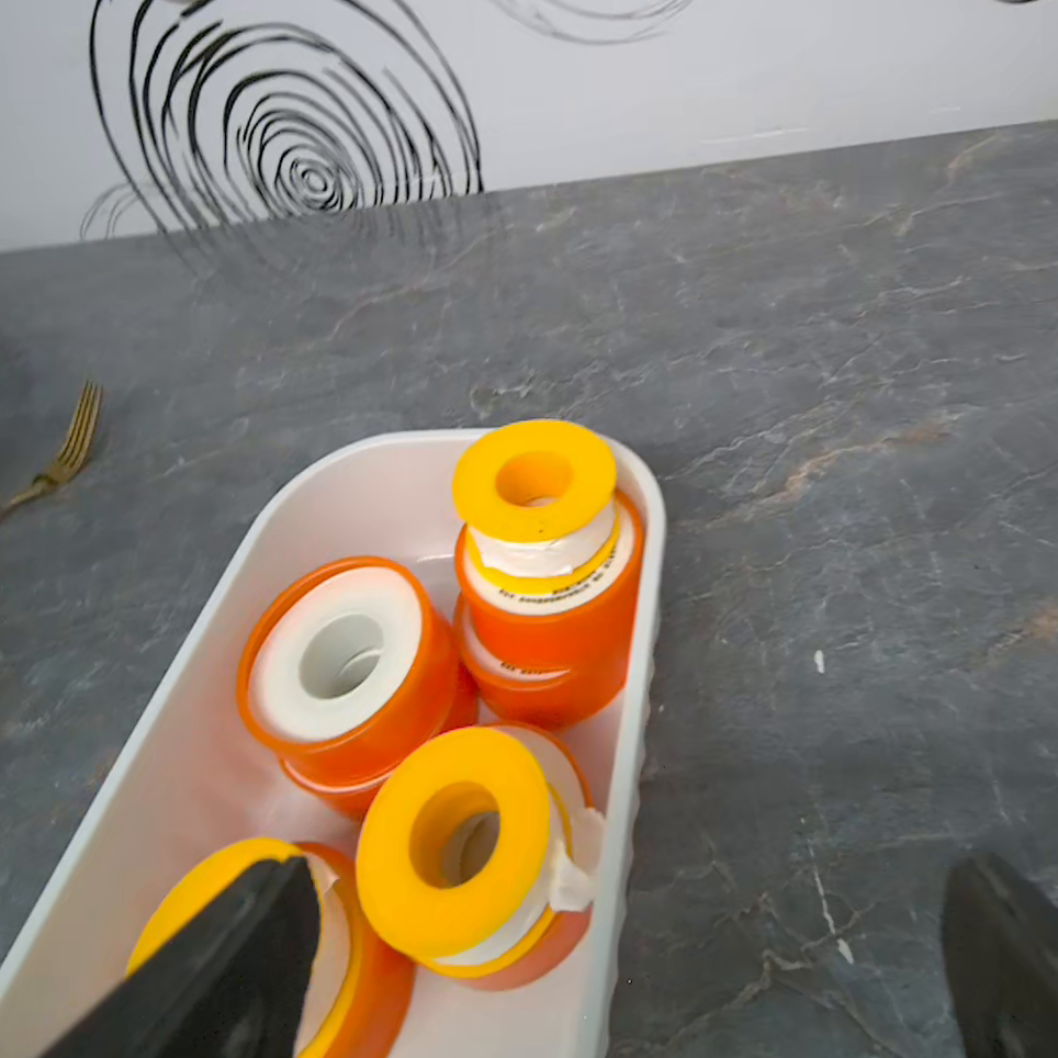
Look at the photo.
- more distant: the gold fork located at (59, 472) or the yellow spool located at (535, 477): the gold fork
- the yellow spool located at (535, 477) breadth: 0.058m
